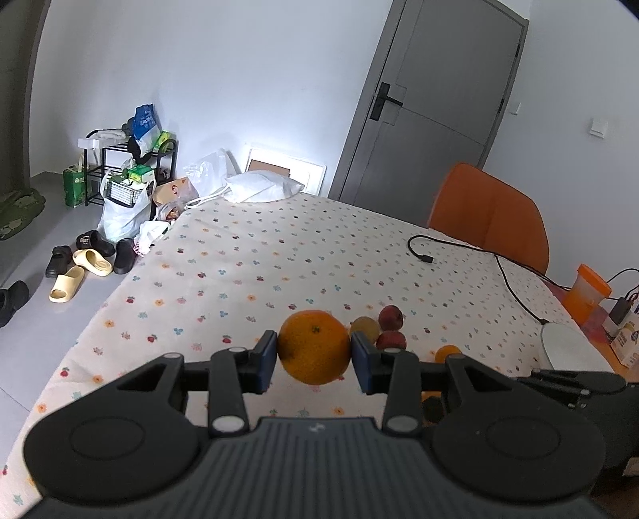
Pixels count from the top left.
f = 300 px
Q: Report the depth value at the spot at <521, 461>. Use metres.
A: The spot at <521, 461> sits 0.040 metres from the camera.
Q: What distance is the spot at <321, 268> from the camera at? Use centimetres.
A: The spot at <321, 268> lies at roughly 33.3 centimetres from the camera.
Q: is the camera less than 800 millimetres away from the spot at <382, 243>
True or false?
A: true
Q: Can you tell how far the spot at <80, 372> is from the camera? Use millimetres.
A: The spot at <80, 372> has a depth from the camera of 138 millimetres.
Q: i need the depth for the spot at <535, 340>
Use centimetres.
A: The depth of the spot at <535, 340> is 33.1 centimetres.
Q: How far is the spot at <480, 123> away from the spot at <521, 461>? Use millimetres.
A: distance from the spot at <480, 123> to the spot at <521, 461> is roughly 1967 millimetres
